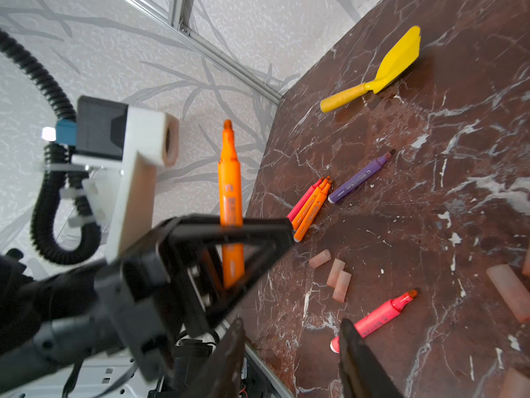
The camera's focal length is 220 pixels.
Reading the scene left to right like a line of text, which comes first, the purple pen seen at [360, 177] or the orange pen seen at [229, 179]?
The orange pen.
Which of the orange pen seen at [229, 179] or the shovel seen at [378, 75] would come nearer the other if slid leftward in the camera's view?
The shovel.
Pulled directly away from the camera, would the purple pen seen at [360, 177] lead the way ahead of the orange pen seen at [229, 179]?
Yes.
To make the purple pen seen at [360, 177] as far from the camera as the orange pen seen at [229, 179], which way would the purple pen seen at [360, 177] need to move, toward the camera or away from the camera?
Toward the camera.
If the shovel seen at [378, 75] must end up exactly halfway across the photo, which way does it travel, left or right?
Left.
